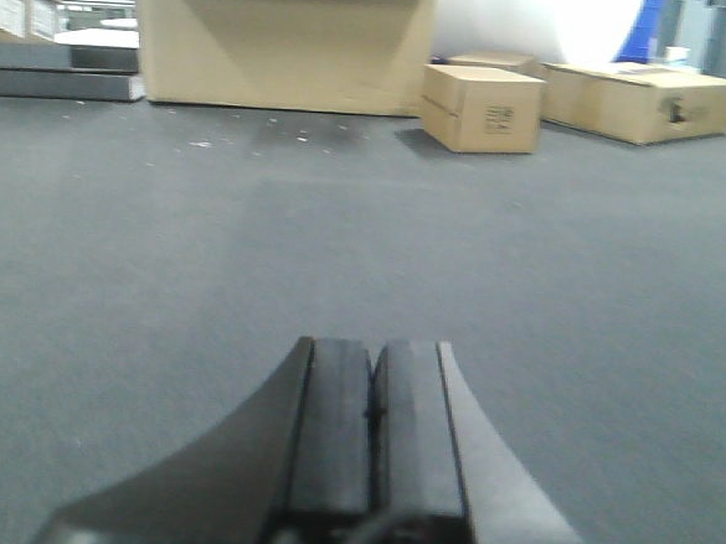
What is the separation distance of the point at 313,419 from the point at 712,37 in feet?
4.687

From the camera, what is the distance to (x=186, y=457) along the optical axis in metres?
0.082

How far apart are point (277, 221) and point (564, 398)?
29.7 cm

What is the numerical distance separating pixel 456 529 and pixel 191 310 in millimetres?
334

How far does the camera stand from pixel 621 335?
39.8 centimetres

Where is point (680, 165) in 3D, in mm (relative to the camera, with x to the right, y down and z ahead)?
(415, -140, 804)

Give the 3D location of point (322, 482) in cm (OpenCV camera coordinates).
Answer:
(-0.5, 2.8, 8.2)

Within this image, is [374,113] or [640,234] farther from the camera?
[374,113]

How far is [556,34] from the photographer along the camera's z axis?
103.3cm

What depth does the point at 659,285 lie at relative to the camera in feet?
1.536

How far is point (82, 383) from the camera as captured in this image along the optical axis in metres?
0.309

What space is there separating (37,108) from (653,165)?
0.842 meters

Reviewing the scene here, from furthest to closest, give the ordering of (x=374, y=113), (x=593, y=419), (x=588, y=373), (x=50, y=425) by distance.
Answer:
(x=374, y=113) → (x=588, y=373) → (x=593, y=419) → (x=50, y=425)

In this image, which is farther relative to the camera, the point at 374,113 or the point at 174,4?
the point at 374,113

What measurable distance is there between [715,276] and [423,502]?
0.491 metres

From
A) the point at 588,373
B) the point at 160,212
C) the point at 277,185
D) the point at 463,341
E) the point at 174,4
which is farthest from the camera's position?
the point at 174,4

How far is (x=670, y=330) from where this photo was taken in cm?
40.9

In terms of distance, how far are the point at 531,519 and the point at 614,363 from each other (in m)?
0.322

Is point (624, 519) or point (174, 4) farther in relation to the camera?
point (174, 4)

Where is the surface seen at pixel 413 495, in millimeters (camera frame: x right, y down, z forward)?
(7, 29, 80)

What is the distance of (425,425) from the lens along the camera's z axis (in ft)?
0.309

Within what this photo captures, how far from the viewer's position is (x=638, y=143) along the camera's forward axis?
2.927ft

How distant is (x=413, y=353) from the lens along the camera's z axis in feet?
0.376
